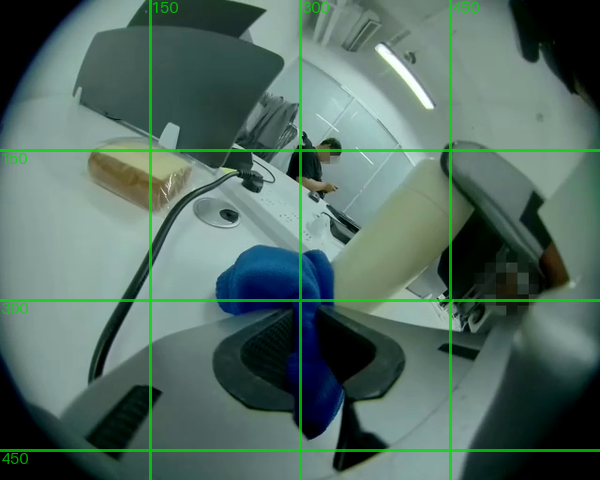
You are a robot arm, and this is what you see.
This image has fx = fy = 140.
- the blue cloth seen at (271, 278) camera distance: 88 millimetres.
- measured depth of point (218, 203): 187 millimetres.
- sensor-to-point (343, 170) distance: 2397 millimetres.
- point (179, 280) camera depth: 88 millimetres.
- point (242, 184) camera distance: 217 millimetres.
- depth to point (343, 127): 1994 millimetres.
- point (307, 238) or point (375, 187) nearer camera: Point (307, 238).
